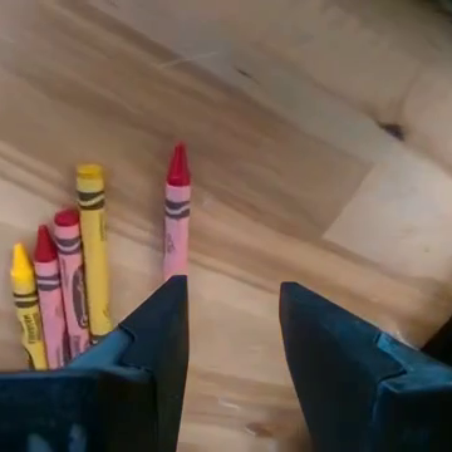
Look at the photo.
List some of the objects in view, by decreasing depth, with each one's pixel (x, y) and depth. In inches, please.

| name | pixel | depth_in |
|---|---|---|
| yellow crayon | [25, 296] | 5.8 |
| red crayon | [47, 271] | 5.6 |
| red crayon | [177, 212] | 5.6 |
| red crayon | [67, 232] | 5.5 |
| yellow crayon | [89, 177] | 5.2 |

